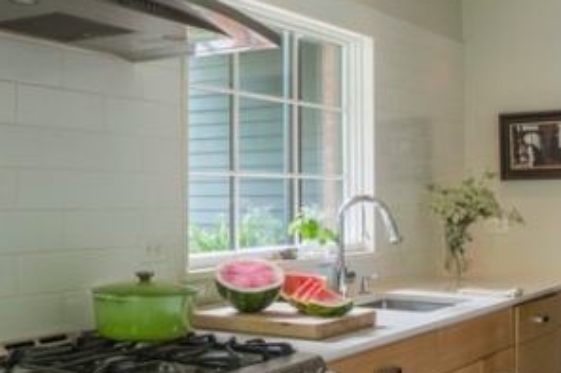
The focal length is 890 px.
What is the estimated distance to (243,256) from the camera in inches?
123

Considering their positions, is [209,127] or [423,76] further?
[423,76]

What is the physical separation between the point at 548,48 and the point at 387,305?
5.91ft

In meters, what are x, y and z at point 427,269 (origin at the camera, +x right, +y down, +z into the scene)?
(0.69, 0.39, 4.31)

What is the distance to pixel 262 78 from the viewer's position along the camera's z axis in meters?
3.33

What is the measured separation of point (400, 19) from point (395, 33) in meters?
0.10

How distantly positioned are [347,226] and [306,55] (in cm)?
74

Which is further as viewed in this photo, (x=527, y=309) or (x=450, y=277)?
(x=450, y=277)

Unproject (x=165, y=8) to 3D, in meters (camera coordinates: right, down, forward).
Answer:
(-0.25, -0.38, 1.90)

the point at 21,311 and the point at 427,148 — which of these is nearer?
the point at 21,311

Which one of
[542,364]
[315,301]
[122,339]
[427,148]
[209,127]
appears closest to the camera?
[122,339]

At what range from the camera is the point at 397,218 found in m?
4.01

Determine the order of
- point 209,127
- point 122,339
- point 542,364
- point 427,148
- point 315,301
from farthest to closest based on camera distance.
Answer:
point 427,148
point 542,364
point 209,127
point 315,301
point 122,339

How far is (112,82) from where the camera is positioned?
242cm

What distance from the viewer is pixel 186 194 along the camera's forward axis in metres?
2.73

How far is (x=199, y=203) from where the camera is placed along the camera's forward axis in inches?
118

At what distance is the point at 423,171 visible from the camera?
168 inches

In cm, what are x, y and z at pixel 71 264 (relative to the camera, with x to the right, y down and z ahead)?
(-55, 20, 229)

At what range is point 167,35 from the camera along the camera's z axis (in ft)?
7.01

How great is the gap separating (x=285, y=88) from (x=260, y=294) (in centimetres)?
118

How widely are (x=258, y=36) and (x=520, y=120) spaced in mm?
2638

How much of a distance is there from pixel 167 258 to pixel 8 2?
1060 mm

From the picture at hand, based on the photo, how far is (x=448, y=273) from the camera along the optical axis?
427 cm
